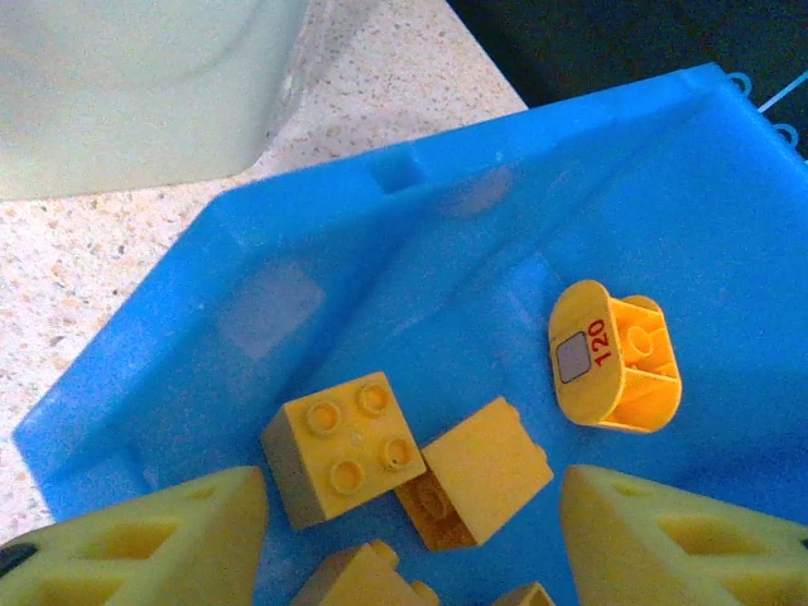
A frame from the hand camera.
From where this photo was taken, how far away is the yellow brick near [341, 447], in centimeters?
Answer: 13.2
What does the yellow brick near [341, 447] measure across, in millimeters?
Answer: 42
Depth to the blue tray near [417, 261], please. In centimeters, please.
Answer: 12.7
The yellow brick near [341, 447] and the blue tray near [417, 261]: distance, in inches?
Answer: 2.1
